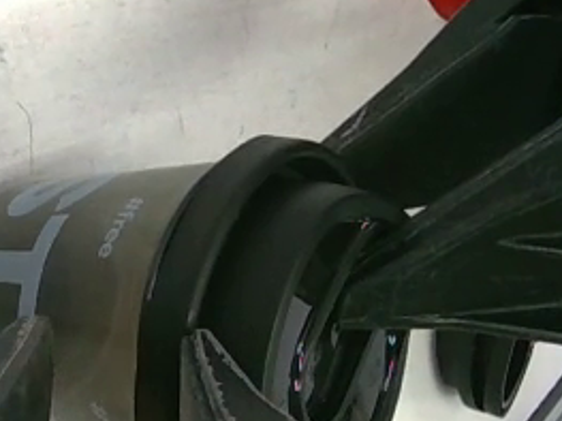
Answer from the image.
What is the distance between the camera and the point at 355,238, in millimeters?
around 176 millimeters

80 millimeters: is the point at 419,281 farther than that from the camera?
yes

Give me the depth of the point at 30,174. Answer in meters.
around 0.241 meters

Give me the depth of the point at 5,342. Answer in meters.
around 0.124 meters

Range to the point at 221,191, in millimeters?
around 165 millimeters

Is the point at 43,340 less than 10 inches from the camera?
yes

